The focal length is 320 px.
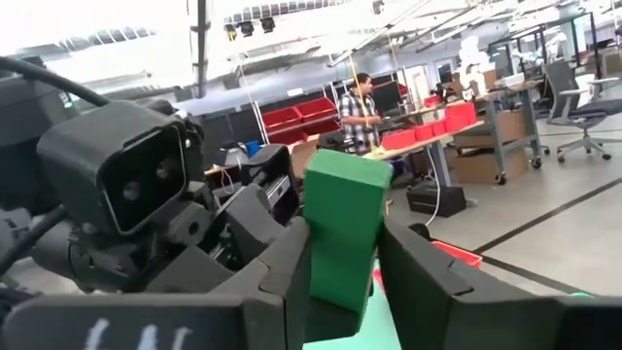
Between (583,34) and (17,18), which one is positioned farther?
(583,34)

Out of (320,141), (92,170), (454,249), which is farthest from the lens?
(320,141)

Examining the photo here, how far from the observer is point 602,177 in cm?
286.1

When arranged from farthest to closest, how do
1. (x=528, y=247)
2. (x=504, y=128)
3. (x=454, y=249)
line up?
(x=504, y=128)
(x=528, y=247)
(x=454, y=249)

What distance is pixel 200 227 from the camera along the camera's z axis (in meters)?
0.15

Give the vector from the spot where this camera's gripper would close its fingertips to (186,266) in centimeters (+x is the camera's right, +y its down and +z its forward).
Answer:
(-6.5, 2.0, 2.5)

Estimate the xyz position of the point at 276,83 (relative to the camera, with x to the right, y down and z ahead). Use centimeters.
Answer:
(-52.8, -137.8, 459.9)

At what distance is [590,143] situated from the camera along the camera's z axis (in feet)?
11.49

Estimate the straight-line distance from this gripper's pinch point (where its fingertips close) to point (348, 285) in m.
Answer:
0.02

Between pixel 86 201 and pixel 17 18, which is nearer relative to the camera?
pixel 86 201

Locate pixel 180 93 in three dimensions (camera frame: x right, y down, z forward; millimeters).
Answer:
(-1897, -1200, 4500)

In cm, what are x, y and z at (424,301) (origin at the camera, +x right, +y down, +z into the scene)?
(2.5, 2.7, 6.9)

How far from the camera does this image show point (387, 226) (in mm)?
97

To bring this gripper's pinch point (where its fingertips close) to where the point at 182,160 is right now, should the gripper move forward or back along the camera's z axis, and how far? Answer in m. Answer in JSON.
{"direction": "forward", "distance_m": 0.039}

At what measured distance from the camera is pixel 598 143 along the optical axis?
3444mm

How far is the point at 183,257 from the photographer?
0.448ft

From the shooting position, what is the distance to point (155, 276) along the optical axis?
13.4 centimetres

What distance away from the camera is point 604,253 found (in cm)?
185.2

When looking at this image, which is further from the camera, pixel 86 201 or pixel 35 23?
pixel 35 23

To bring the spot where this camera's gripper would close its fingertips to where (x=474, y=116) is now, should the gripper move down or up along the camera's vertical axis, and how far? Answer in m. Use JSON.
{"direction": "up", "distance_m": 0.618}

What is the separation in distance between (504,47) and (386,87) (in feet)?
6.22

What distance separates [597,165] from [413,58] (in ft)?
9.07

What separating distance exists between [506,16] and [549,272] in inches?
170.39

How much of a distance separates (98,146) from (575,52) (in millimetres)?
5828

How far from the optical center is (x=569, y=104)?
3.39m

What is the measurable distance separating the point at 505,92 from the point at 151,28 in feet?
13.65

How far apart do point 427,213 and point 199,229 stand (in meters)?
3.29
